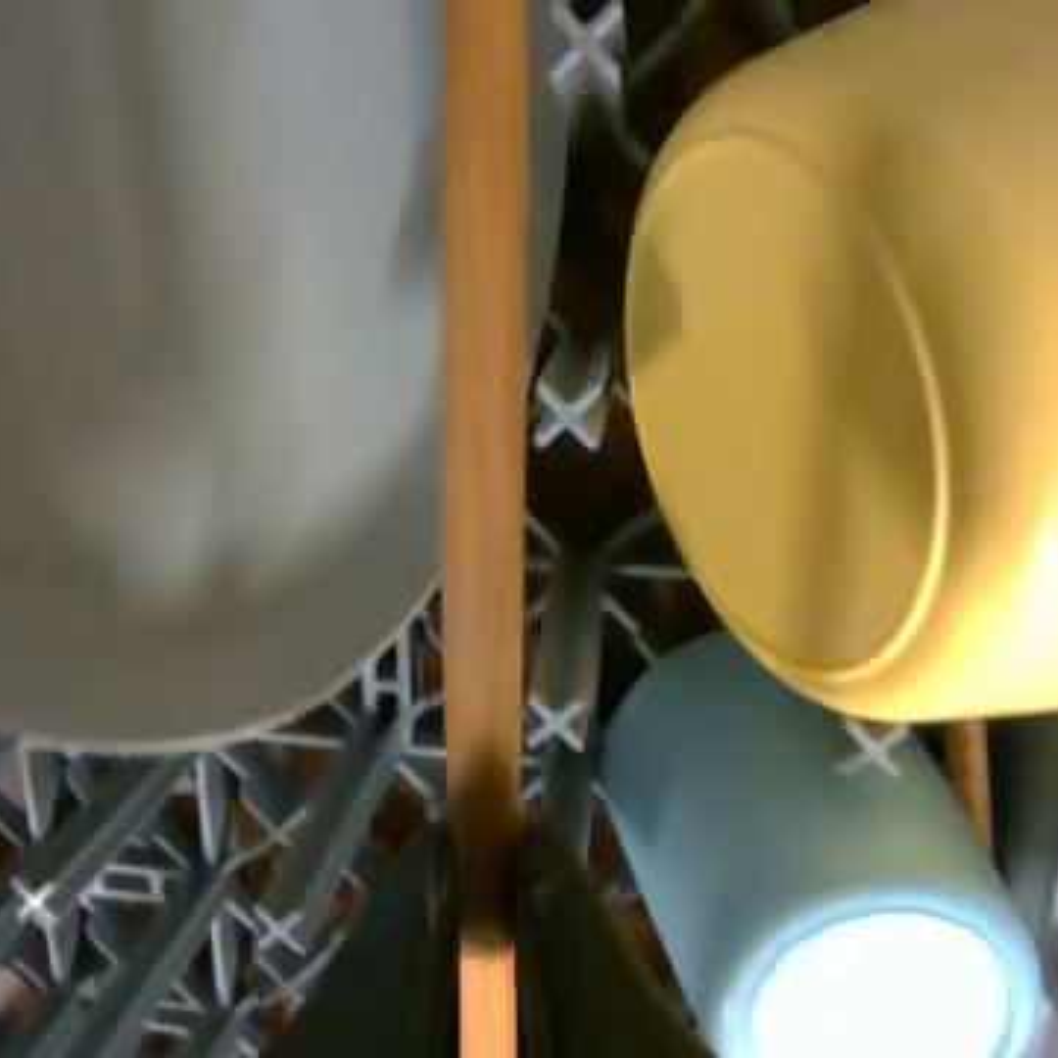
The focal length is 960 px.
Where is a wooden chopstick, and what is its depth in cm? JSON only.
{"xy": [486, 442], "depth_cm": 8.8}
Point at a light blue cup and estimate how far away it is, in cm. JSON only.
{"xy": [818, 900], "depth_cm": 15.3}
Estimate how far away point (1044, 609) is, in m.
0.101
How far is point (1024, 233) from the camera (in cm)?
9.8
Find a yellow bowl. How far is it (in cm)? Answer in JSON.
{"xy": [1027, 351], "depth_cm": 9.6}
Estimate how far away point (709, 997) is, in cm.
15.8
